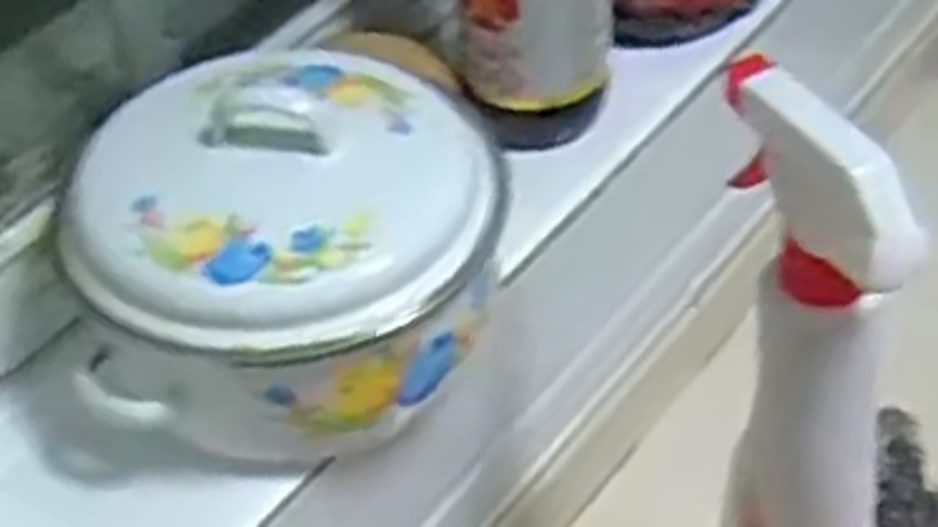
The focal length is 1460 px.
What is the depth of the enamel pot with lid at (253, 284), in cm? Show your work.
Opposite edges: (52, 247), (500, 247)
Actual size ~ 16.1 cm
Size in pixels = 500 - 52 = 448 px
Depth = focal length * actual size / size in pixels = 1460 * 16.1 / 448 = 52.5 cm
